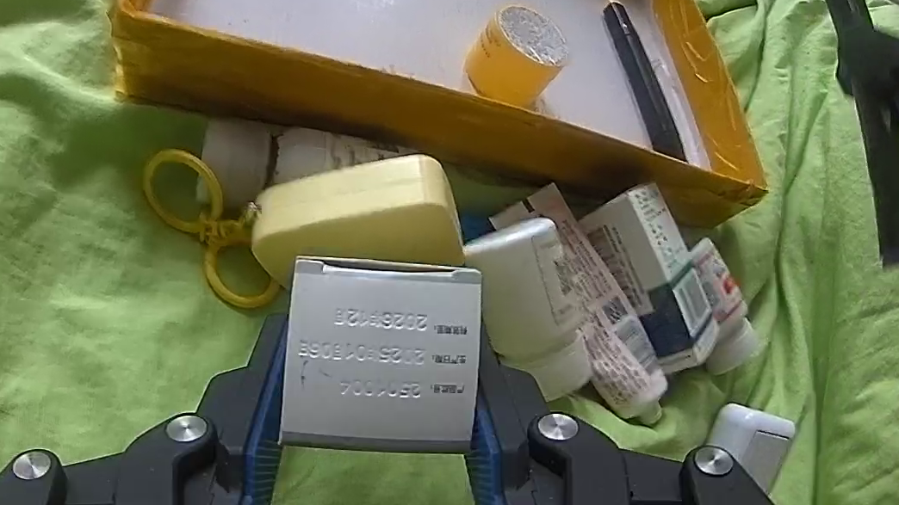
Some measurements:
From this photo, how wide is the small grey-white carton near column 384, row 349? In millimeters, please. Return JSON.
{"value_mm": 32}
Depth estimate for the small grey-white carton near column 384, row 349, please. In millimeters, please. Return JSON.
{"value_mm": 84}
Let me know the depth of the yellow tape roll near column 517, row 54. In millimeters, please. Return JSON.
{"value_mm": 213}
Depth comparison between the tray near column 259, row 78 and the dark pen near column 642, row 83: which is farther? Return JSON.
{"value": "dark pen"}
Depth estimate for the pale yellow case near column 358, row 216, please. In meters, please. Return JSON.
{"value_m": 0.15}
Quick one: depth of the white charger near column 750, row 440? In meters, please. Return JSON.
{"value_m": 0.17}
